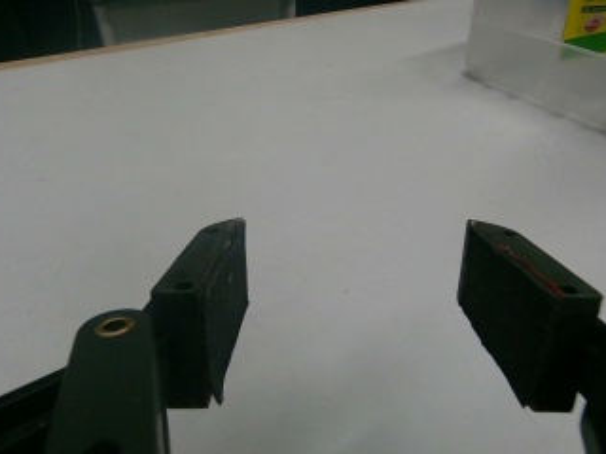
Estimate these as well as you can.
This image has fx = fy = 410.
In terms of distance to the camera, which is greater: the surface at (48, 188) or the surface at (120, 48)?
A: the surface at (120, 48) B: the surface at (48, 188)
A
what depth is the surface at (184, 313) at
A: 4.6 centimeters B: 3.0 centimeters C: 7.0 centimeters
C
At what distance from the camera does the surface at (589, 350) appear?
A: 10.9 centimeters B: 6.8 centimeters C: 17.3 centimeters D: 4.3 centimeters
B
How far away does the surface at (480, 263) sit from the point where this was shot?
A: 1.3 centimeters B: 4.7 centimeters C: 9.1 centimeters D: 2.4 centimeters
C
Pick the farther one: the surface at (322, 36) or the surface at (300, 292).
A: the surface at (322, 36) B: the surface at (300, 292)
A
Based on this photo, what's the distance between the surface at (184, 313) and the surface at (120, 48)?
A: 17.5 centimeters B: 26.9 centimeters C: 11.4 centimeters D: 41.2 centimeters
D
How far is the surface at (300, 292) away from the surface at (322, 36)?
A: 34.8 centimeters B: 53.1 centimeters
A
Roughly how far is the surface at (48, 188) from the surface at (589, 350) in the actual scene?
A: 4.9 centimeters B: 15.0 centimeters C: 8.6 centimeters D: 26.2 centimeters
D
